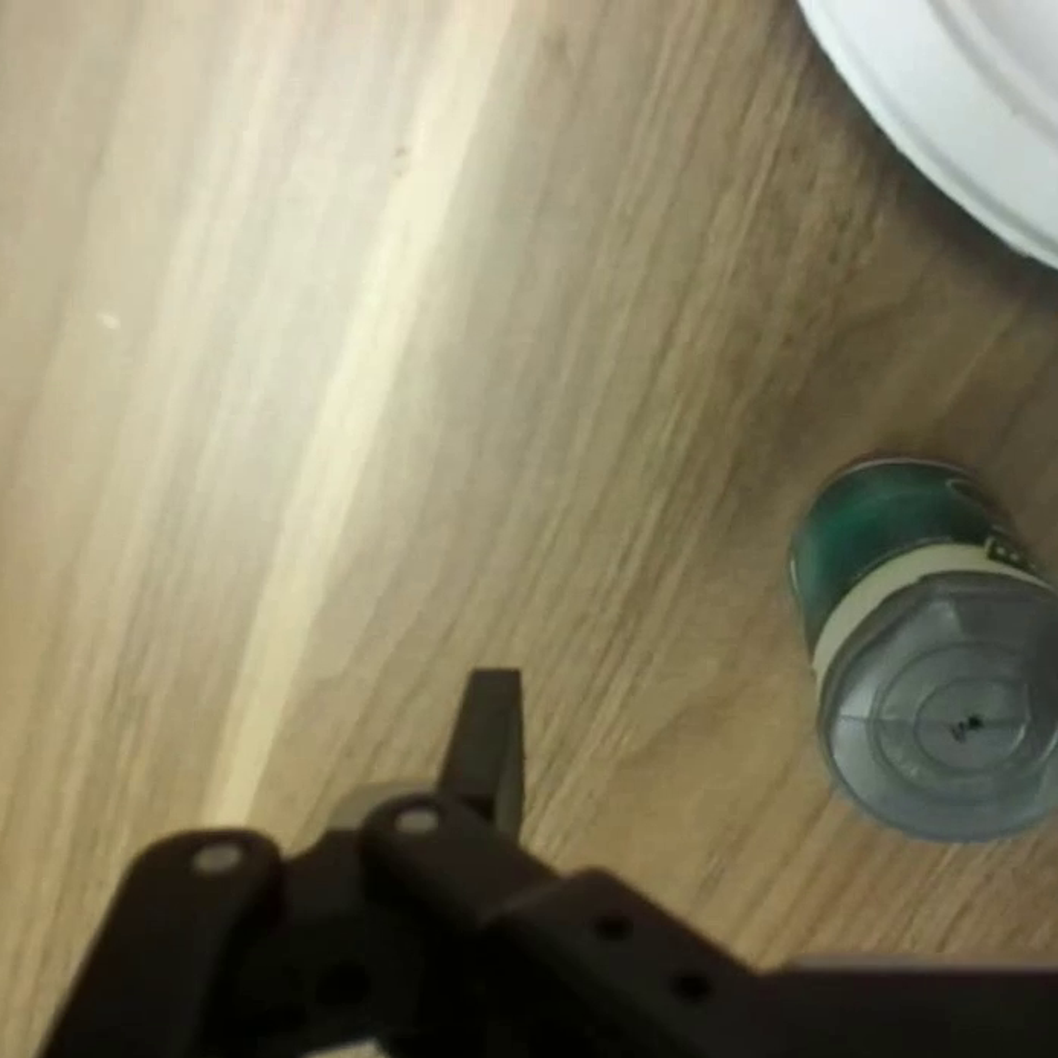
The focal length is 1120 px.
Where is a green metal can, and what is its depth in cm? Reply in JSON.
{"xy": [965, 669], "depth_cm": 16.5}
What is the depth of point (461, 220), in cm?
20.9
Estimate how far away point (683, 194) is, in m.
0.204
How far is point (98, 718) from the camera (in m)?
0.259
